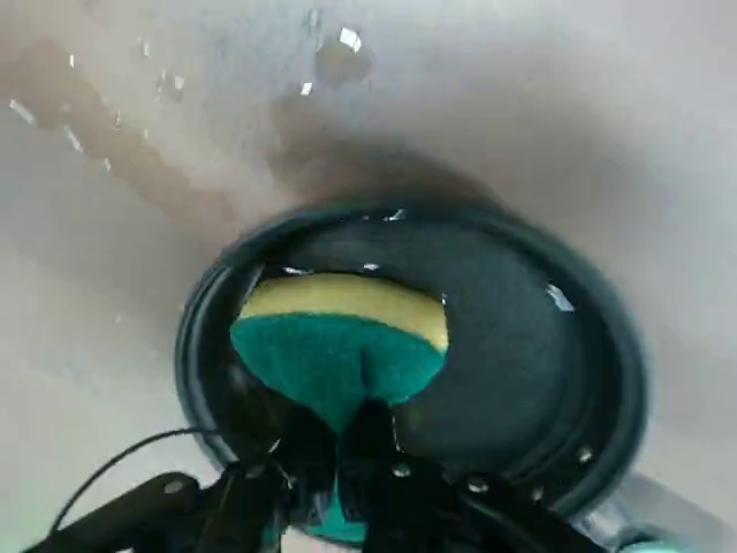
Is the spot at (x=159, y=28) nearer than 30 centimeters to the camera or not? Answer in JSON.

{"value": true}

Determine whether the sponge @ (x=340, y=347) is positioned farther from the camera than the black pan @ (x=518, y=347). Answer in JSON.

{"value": false}

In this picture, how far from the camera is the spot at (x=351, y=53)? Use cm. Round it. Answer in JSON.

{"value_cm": 13}

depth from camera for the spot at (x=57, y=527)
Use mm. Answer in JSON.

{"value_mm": 277}

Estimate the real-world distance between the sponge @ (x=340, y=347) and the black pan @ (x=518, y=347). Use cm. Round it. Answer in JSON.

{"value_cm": 7}

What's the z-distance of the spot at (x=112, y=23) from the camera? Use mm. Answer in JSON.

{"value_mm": 140}

